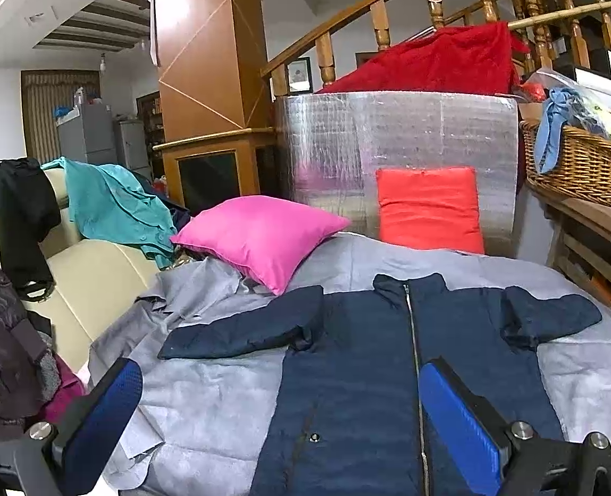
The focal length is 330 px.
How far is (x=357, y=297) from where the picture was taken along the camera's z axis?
2.514 ft

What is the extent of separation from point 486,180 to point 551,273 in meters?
0.484

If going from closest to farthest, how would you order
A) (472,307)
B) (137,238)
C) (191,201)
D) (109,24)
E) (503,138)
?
(472,307) < (137,238) < (503,138) < (191,201) < (109,24)

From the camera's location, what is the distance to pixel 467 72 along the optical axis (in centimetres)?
106.9

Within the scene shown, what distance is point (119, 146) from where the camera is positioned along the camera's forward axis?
3.969 meters

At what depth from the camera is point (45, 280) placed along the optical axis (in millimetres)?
569

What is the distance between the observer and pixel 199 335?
662 millimetres

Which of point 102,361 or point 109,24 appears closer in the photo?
point 102,361

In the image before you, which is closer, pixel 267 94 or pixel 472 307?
pixel 472 307

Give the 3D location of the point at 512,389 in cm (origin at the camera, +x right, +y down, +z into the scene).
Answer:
(35.4, 22.8, 43.0)

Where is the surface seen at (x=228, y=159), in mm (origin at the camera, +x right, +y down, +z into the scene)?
(-293, -346, 1206)

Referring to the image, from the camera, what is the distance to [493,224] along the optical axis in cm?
121.7

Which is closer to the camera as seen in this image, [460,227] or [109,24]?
[460,227]

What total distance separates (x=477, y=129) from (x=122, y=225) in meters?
1.330

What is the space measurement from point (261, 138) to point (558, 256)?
4.586 feet

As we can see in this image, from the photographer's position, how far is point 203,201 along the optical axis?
51.57 inches

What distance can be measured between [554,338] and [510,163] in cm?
82.4

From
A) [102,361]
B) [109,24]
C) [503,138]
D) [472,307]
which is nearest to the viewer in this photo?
[102,361]

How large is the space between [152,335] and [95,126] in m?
3.990

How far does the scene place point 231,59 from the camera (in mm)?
1070

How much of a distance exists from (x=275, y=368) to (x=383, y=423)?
232 mm

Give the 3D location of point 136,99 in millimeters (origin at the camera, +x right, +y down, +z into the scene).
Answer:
(-2617, -2414, 4297)

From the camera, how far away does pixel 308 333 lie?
578mm
